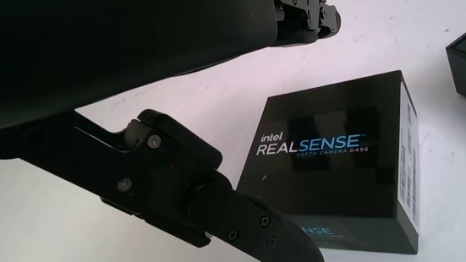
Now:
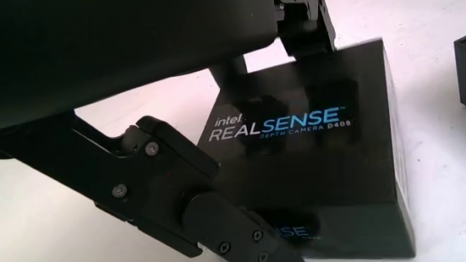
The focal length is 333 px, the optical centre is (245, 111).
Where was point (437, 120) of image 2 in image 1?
[440, 111]
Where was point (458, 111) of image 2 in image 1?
[456, 100]
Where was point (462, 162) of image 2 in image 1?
[465, 148]
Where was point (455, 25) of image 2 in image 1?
[443, 11]
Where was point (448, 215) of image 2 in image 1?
[460, 197]
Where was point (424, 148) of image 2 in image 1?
[432, 139]
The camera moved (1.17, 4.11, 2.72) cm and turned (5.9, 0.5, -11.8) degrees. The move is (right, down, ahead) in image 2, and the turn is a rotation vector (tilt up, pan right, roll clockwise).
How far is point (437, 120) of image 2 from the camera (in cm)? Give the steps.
Same point in image 1: (440, 111)
Lens distortion: small
Without the rotation = (440, 111) rotated by (-5.9, -0.5, 11.8) degrees = (431, 185)
Disparity in y = 185 - 120 = 65 px
Pixels from centre = 185 - 111 = 74 px
Depth = (focal length * move down - pixels from centre * move ahead) / disparity = (333 * 4.11 - 74 * 2.72) / 65 = (1368.63 - 201.28) / 65 = 1167.35 / 65 = 18.0 cm
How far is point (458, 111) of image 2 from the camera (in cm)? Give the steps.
Same point in image 1: (456, 100)
Lens distortion: small
Without the rotation = (456, 100) rotated by (-5.9, -0.5, 11.8) degrees = (448, 177)
Disparity in y = 177 - 111 = 66 px
Pixels from centre = 177 - 111 = 66 px
Depth = (focal length * move down - pixels from centre * move ahead) / disparity = (333 * 4.11 - 66 * 2.72) / 66 = (1368.63 - 179.52) / 66 = 1189.11 / 66 = 18.0 cm
